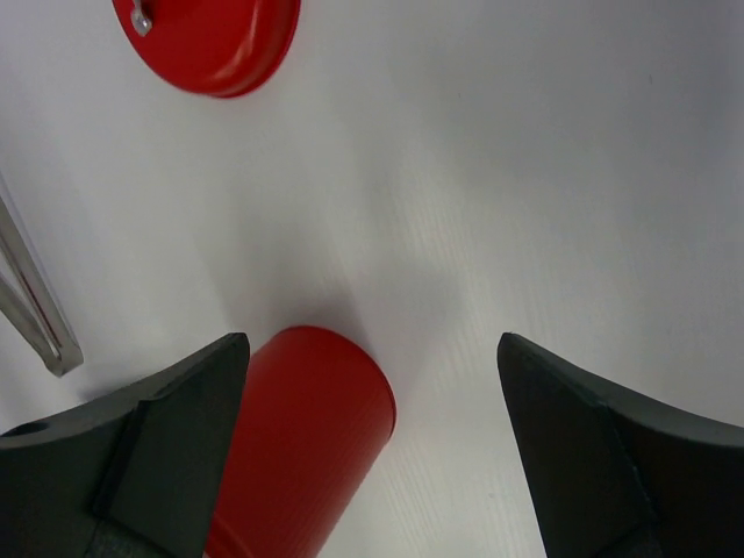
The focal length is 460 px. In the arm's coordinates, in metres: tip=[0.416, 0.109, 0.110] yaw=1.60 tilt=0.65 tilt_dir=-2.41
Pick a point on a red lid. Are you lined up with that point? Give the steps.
Red lid: at (210, 47)
Where the gripper would land if it went straight down: (458, 255)
Gap right in the image ≈ -0.123 m
Gap up in the image ≈ 0.099 m
Image right, in the arm's axes = (cos(yaw), sin(yaw)) = (cos(1.60), sin(1.60)) = (-0.029, 1.000)
Image up, in the arm's axes = (-sin(yaw), cos(yaw)) = (-1.000, -0.029)
Move = gap right × image right + gap up × image up = -0.123 × (-0.029, 1.000) + 0.099 × (-1.000, -0.029) = (-0.095, -0.126) m
New position = tip + move = (0.416, 0.109) + (-0.095, -0.126) = (0.321, -0.017) m
Length of the move = √((-0.095)² + (-0.126)²) = 0.158 m
Lined up (within 0.02 m)? 0.158 ≥ 0.02, so no
